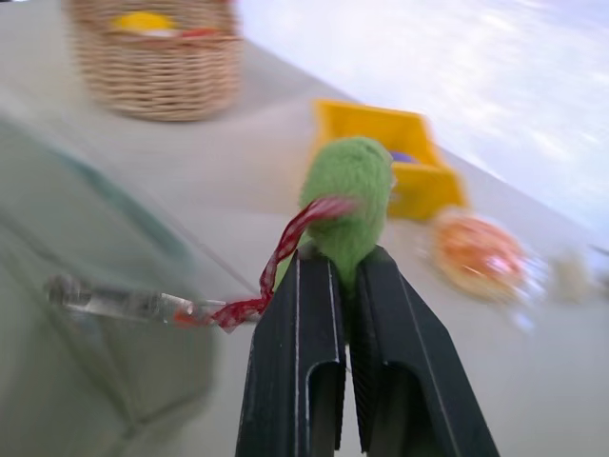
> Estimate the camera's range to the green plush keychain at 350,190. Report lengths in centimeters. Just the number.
9
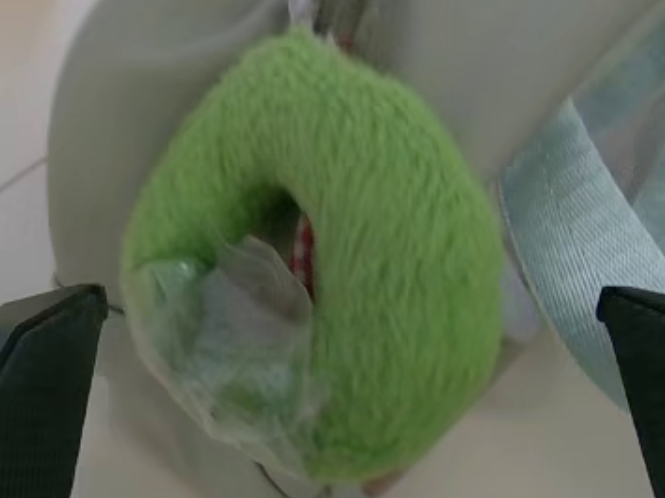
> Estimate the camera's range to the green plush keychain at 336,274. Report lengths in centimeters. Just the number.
9
